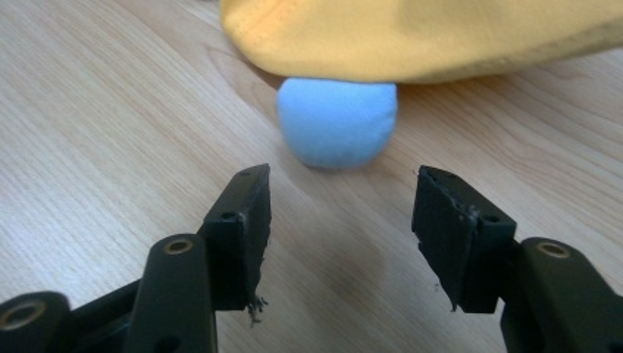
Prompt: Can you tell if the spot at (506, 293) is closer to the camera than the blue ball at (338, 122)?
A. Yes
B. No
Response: A

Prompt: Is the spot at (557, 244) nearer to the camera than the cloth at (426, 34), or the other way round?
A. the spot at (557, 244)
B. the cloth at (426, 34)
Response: A

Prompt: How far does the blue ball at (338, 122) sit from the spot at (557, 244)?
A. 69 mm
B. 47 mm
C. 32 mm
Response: A

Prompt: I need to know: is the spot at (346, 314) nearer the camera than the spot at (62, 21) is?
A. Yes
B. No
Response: A

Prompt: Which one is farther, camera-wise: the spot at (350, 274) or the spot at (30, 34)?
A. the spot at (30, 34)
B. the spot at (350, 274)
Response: A

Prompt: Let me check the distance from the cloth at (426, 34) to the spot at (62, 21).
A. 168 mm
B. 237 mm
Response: A

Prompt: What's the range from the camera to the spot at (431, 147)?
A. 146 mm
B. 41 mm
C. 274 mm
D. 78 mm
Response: A

